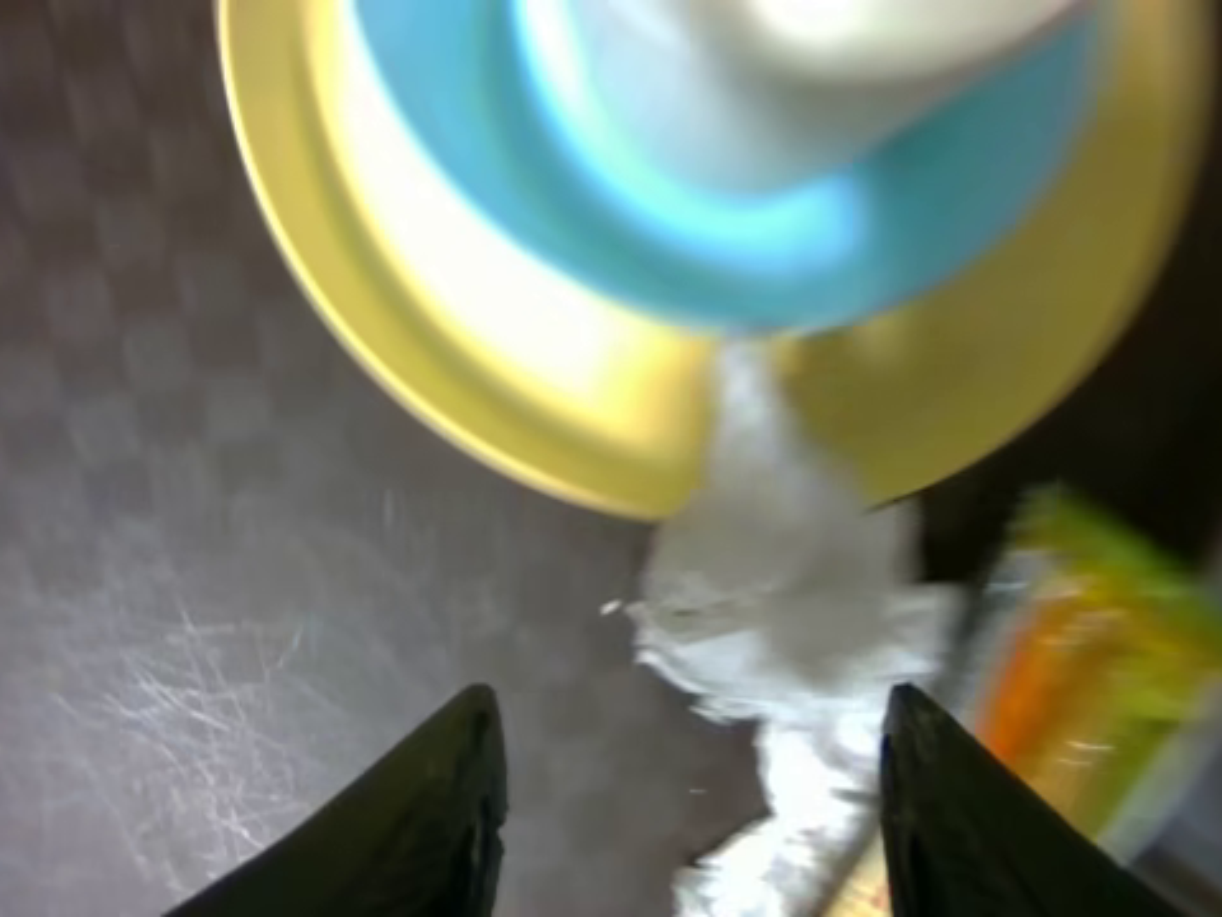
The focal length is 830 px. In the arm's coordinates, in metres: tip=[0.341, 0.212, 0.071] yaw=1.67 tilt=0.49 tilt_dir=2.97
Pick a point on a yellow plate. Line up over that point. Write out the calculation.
Yellow plate: pixel (568, 393)
Where the gripper would land: (630, 639)
Error right in the picture: about -0.013 m
Error up in the picture: about 0.050 m
Picture right, in the arm's axes = (cos(yaw), sin(yaw)) = (cos(1.67), sin(1.67)) = (-0.099, 0.995)
Picture up, in the arm's axes = (-sin(yaw), cos(yaw)) = (-0.995, -0.099)
Move = error right * picture right + error up * picture up = -0.013 * (-0.099, 0.995) + 0.050 * (-0.995, -0.099) = (-0.048, -0.018) m
Target = tip + move = (0.341, 0.212) + (-0.048, -0.018) = (0.293, 0.194) m
Length of the move = sqrt((-0.048)^2 + (-0.018)^2) = 0.051 m
Lined up before the move (within 0.02 m)? 0.051 >= 0.02, so no
